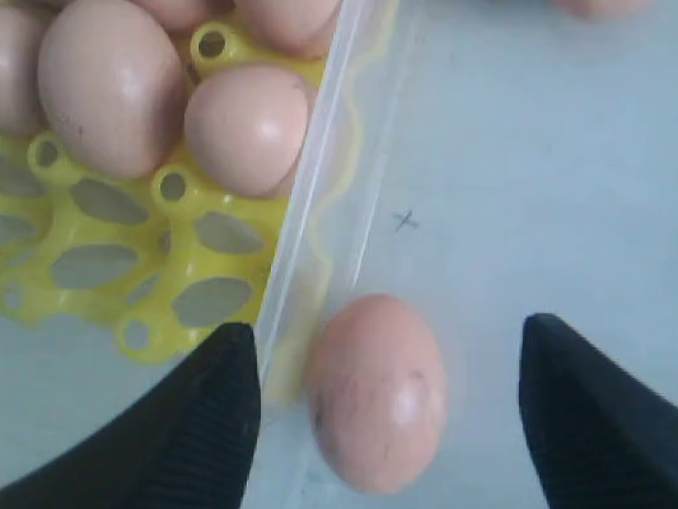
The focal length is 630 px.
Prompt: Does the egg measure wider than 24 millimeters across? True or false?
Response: True.

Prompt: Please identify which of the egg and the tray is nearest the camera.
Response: The egg.

